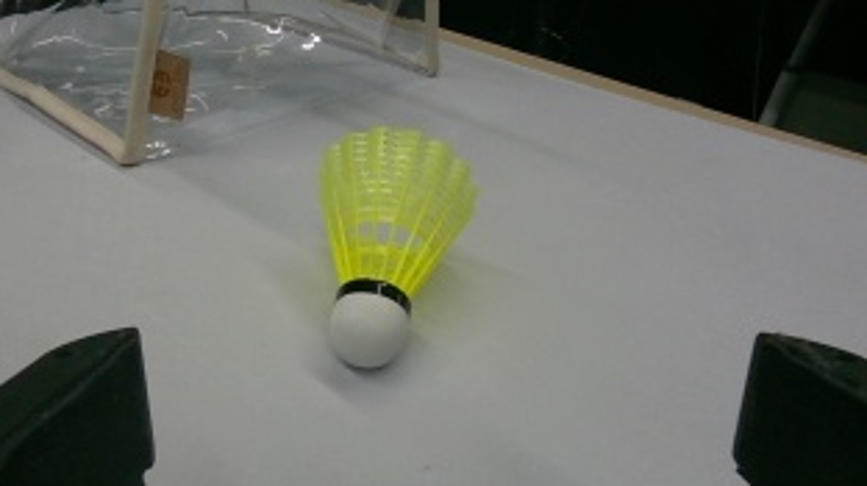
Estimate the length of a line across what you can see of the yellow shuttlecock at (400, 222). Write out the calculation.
Real span ≈ 7.0 cm
Opposite edges: (393, 128), (408, 319)
Apparent span = sqrt((408 - 393)^2 + (319 - 128)^2) = 192 px
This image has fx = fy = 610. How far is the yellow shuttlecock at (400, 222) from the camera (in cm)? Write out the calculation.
Distance from the camera = focal length * real span / apparent span = 610 * 7.0 / 192 = 22.2 cm
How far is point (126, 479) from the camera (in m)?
0.078
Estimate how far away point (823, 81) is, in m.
1.323
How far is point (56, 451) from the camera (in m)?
0.064
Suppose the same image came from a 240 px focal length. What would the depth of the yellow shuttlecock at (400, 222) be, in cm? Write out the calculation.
Distance from the camera = focal length * real span / apparent span = 240 * 7.0 / 192 = 8.8 cm
